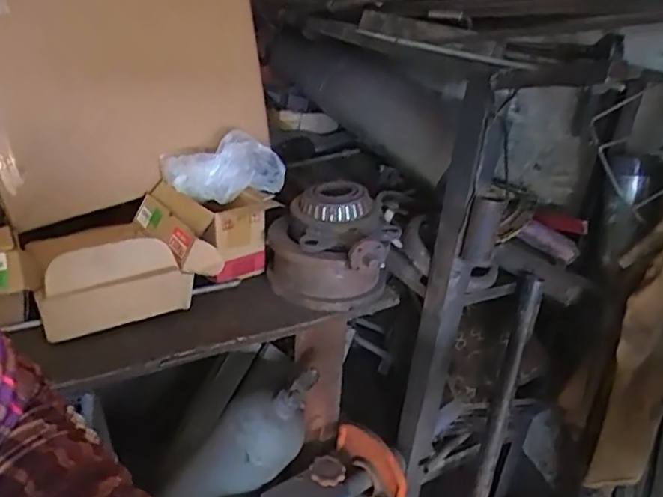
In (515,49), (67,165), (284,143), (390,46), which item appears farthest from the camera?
(284,143)

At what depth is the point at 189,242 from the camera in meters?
0.893

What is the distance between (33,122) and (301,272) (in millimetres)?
622

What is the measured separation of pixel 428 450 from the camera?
113.9cm

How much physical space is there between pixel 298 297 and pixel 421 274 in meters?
0.228

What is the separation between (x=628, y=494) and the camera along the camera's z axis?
1039mm

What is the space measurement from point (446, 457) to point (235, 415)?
1.664ft

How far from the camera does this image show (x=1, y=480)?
26.3 cm

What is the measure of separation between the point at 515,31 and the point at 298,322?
564 millimetres

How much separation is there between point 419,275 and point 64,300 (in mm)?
601

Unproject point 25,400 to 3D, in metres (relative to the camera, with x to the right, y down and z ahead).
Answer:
(-0.165, 0.082, 0.301)

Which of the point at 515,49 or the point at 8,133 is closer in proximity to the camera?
the point at 515,49

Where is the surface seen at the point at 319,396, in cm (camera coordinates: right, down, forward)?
(-2.5, 30.4, 114.7)

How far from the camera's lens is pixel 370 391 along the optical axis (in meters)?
1.438

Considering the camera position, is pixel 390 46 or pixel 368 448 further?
pixel 368 448

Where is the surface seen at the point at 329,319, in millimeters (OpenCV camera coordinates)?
(-4, 128, 996)

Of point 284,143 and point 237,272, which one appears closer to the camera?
point 237,272

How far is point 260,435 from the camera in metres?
1.013

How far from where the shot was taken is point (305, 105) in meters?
1.608

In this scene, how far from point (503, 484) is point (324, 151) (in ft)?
3.323

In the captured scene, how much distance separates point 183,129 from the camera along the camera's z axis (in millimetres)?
1117

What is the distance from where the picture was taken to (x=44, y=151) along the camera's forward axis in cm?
110.5

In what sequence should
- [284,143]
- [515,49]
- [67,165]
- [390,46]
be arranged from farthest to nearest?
[284,143]
[67,165]
[390,46]
[515,49]
